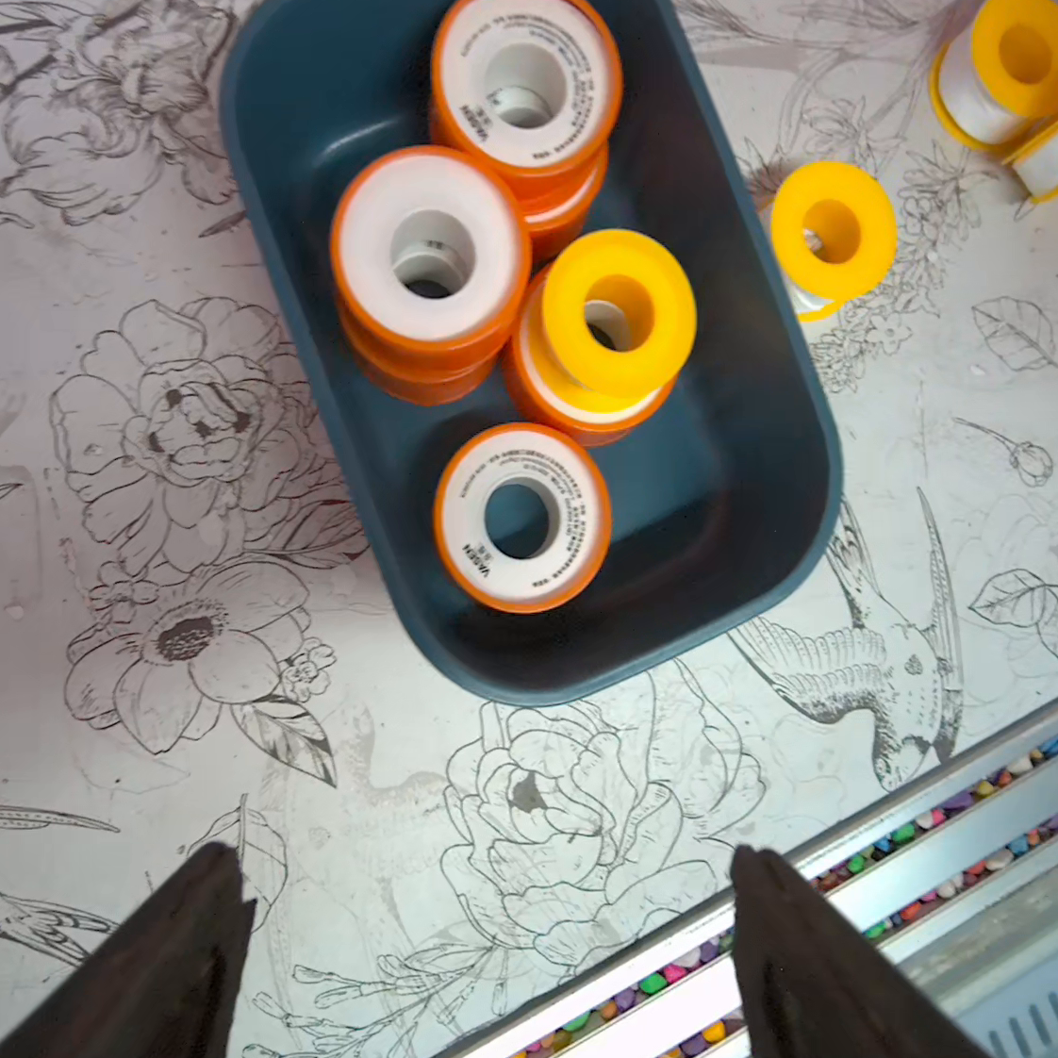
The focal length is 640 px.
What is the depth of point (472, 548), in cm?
24.9
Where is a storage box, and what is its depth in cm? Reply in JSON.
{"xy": [714, 555], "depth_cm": 26.8}
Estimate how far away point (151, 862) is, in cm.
25.2
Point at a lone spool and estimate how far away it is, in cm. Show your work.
Pixel: (833, 228)
Opposite edges: (810, 164), (858, 297)
Size in pixels = sqrt((858 - 810)^2 + (297 - 164)^2) = 141 px
Physical size: about 5.8 cm
Depth = focal length * physical size / size in pixels = 640 * 5.8 / 141 = 26.3 cm
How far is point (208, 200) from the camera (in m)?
0.27
